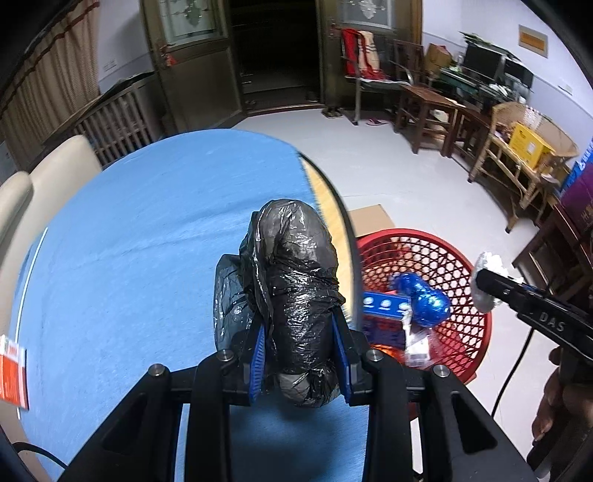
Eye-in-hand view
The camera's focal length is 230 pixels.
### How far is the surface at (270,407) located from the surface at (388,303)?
18.2 centimeters

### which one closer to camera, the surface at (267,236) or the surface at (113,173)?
the surface at (267,236)

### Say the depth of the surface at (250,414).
15.3 centimeters

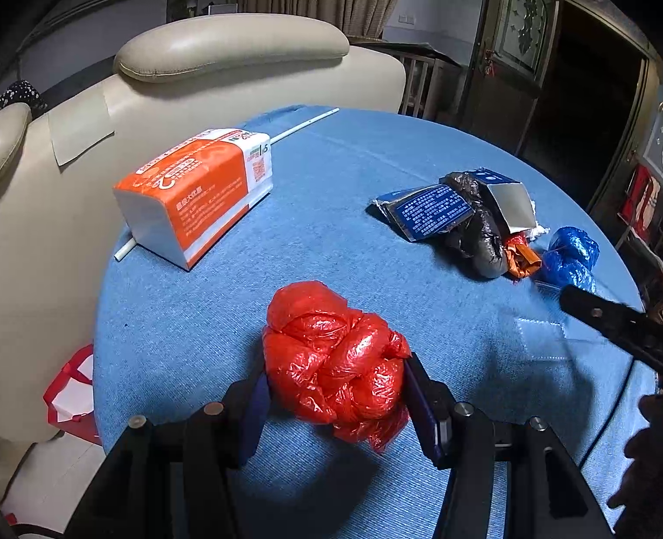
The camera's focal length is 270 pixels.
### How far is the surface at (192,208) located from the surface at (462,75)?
235.1 centimeters

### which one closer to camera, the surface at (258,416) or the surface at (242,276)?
the surface at (258,416)

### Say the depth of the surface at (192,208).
17.3 centimeters

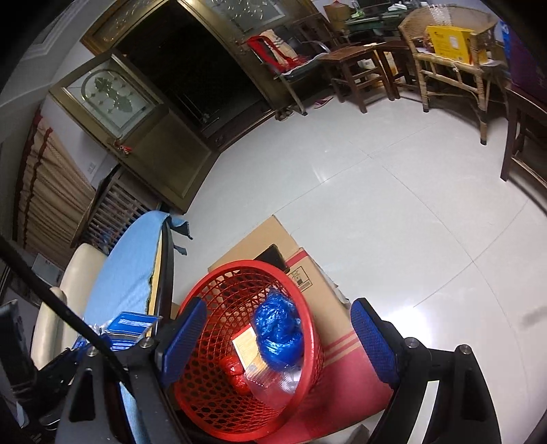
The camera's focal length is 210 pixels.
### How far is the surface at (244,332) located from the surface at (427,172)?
102.9 centimeters

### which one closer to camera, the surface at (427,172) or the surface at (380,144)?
the surface at (427,172)

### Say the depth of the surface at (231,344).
35.5 centimeters

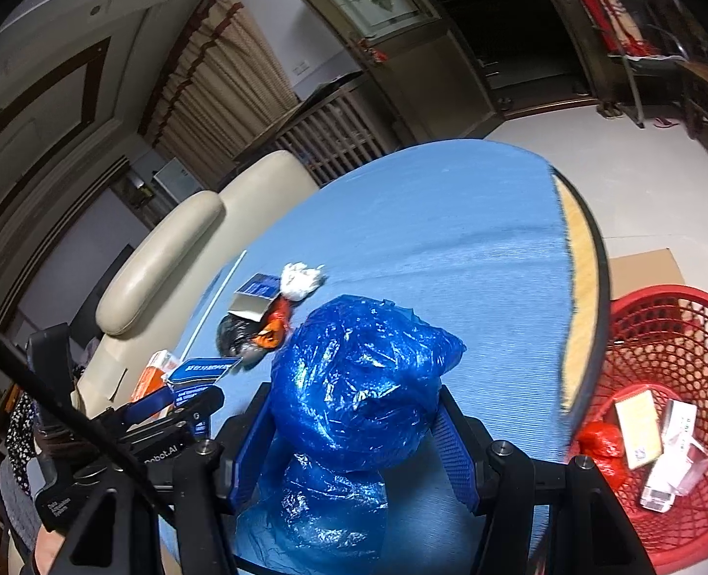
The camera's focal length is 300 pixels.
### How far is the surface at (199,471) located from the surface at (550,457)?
17.5 centimeters

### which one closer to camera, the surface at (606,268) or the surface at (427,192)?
the surface at (606,268)

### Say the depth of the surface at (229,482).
6.0 centimeters

